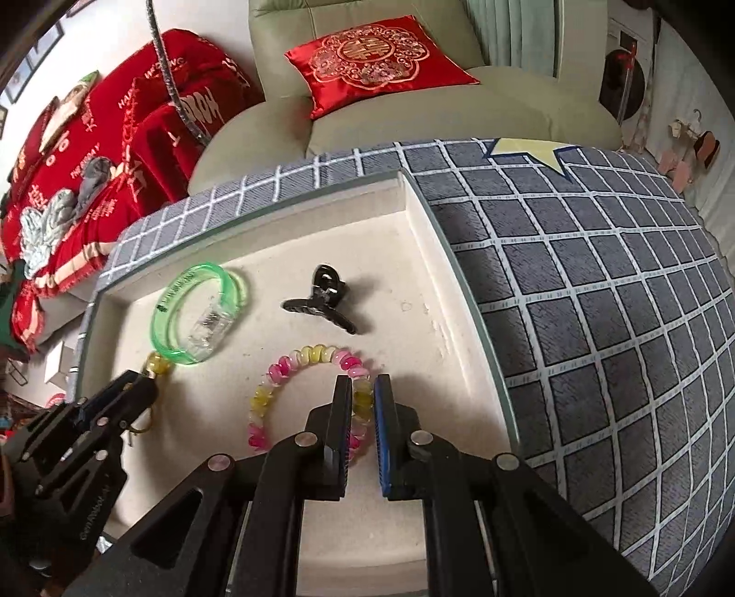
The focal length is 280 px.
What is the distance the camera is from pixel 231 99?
30.82 inches

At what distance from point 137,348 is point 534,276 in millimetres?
294

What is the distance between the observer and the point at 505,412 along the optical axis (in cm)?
9.1

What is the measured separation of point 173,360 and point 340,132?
0.484m

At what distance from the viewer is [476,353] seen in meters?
0.112

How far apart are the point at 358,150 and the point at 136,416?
27.8cm

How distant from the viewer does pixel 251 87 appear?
0.916 meters

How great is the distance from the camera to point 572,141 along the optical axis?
35.3 cm

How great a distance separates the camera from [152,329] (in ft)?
0.532

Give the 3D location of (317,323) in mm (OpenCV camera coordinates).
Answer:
(-23, 6, 155)

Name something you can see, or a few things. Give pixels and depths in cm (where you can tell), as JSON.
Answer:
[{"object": "grey checked cloth", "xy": [597, 294], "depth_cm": 13.0}, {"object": "bangle", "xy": [198, 317]}, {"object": "bead bracelet", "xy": [294, 368]}]

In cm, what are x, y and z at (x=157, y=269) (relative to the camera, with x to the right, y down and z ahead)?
(-16.2, -3.6, 18.3)

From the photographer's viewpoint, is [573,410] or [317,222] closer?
[573,410]

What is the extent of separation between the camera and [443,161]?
209 millimetres

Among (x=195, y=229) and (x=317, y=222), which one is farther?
(x=195, y=229)

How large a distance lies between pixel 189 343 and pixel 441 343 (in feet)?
0.474

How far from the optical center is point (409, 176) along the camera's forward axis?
0.498 feet

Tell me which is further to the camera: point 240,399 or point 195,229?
point 195,229
